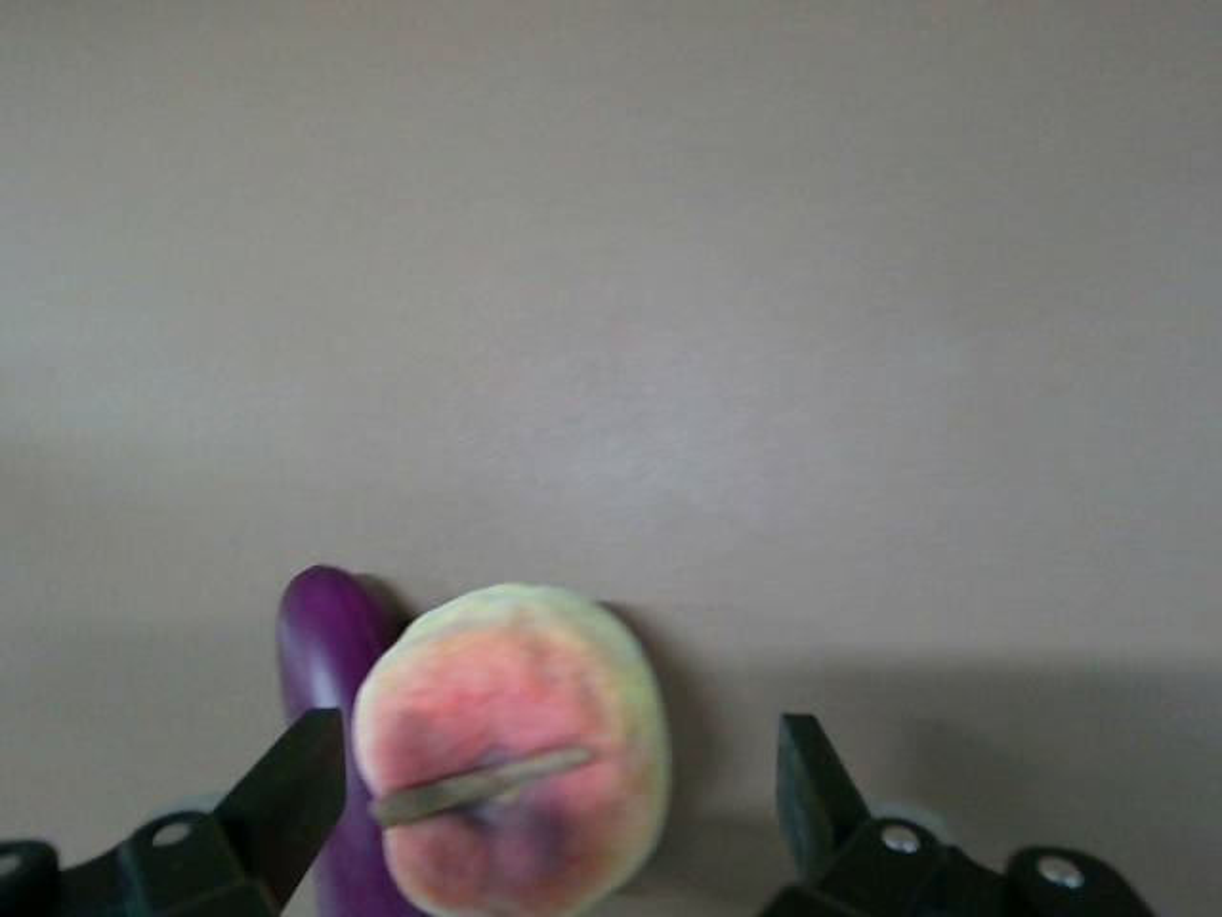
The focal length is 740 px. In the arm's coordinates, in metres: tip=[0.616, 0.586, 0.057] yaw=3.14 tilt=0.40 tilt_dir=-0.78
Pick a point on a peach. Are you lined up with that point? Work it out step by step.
Peach: at (512, 746)
Going straight down, the gripper lands at: (567, 730)
Error right in the picture ≈ -0.012 m
Error up in the picture ≈ -0.003 m
Picture right, in the arm's axes = (cos(yaw), sin(yaw)) = (cos(3.14), sin(3.14)) = (-1.000, 0.002)
Picture up, in the arm's axes = (-sin(yaw), cos(yaw)) = (-0.002, -1.000)
Move = error right * picture right + error up * picture up = -0.012 * (-1.000, 0.002) + (-0.003) * (-0.002, -1.000) = (0.012, 0.003) m
New position = tip + move = (0.616, 0.586) + (0.012, 0.003) = (0.628, 0.589) m
Length of the move = sqrt(0.012^2 + 0.003^2) = 0.012 m
Lined up (within 0.02 m)? 0.012 < 0.02, so yes
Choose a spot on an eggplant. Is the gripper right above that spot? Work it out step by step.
Eggplant: at (321, 650)
Going straight down, the gripper lands at: (567, 730)
Error right in the picture ≈ -0.085 m
Error up in the picture ≈ 0.014 m
Picture right, in the arm's axes = (cos(yaw), sin(yaw)) = (cos(3.14), sin(3.14)) = (-1.000, 0.002)
Picture up, in the arm's axes = (-sin(yaw), cos(yaw)) = (-0.002, -1.000)
Move = error right * picture right + error up * picture up = -0.085 * (-1.000, 0.002) + 0.014 * (-0.002, -1.000) = (0.085, -0.014) m
New position = tip + move = (0.616, 0.586) + (0.085, -0.014) = (0.701, 0.572) m
Length of the move = sqrt(0.085^2 + (-0.014)^2) = 0.086 m
Lined up (within 0.02 m)? 0.086 >= 0.02, so no
